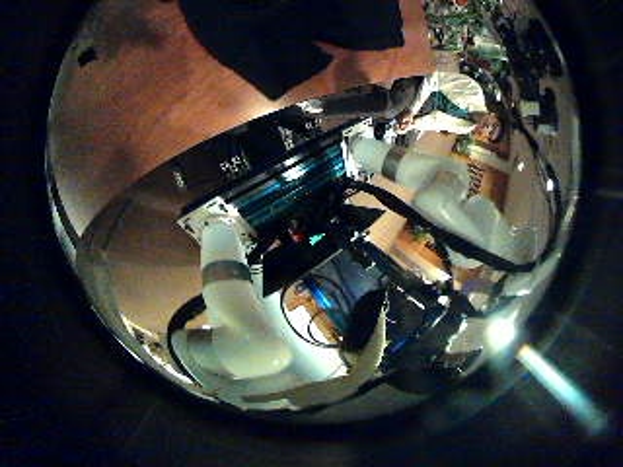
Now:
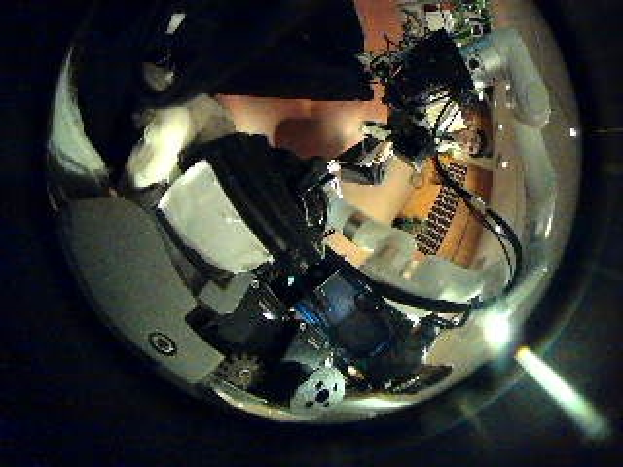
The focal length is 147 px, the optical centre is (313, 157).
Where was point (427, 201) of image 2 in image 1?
hidden
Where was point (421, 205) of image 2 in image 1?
hidden
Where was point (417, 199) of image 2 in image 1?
hidden
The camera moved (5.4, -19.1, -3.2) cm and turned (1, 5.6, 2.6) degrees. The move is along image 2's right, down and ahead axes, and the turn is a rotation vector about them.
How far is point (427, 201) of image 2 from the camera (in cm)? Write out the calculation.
In image 1: hidden, so can't triangulate
Depth ≈ 410.7 cm
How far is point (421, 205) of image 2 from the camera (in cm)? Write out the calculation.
In image 1: hidden, so can't triangulate
Depth ≈ 414.0 cm
